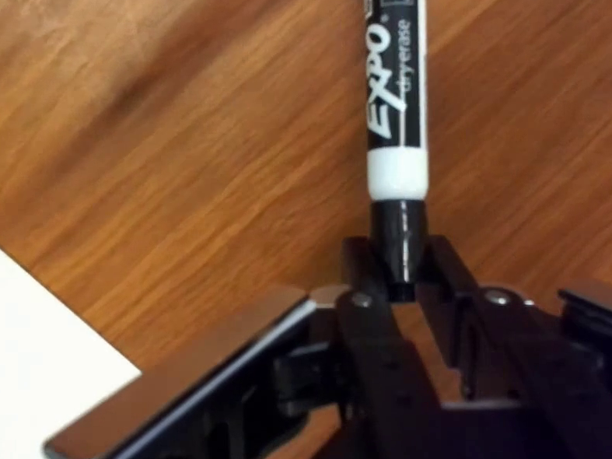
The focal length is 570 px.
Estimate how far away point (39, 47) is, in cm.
19.3
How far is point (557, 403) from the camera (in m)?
0.088
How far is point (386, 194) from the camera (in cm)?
16.4
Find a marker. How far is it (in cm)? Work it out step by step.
Position in the image: (409, 233)
Endpoints: (366, 115), (425, 113)
Size in pixels = √((425 − 366)² + (115 − 113)²) = 59 px
True size ≈ 1.7 cm
Distance = focal length × true size ÷ size in pixels = 570 × 1.7 ÷ 59 = 16.4 cm
